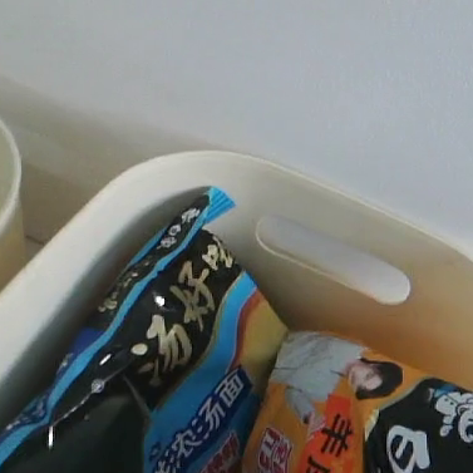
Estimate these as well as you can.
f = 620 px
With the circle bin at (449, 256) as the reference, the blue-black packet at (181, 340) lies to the left in the picture.
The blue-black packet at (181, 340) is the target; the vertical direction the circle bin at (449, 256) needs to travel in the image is down.
